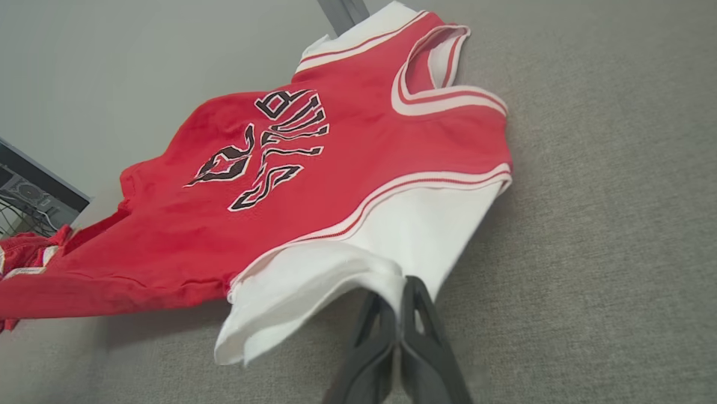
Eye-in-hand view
Of pixel 692,216 and pixel 147,110, which one is farther from the camera?
Answer: pixel 147,110
For my depth test, please say which of pixel 418,231 and pixel 490,216 is the farther object.
Answer: pixel 490,216
Which is closest to the camera between pixel 40,216 and pixel 523,308?
Answer: pixel 523,308
What's the camera's distance to pixel 676,401? No need to be exact.
Answer: 106 mm
